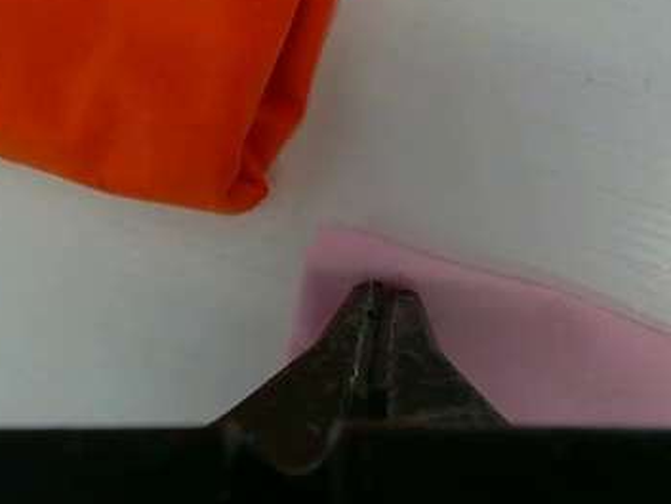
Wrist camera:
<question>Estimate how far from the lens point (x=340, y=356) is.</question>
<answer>Approximately 0.106 metres.</answer>
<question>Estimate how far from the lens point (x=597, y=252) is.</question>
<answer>Approximately 0.141 metres.</answer>
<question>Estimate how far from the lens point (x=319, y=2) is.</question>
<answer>Approximately 0.147 metres.</answer>
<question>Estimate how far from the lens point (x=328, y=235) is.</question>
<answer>Approximately 0.157 metres.</answer>
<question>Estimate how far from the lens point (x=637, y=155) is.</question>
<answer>Approximately 0.138 metres.</answer>
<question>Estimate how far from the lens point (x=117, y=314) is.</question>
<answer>Approximately 0.173 metres.</answer>
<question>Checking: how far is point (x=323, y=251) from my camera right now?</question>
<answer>It's about 0.158 metres away.</answer>
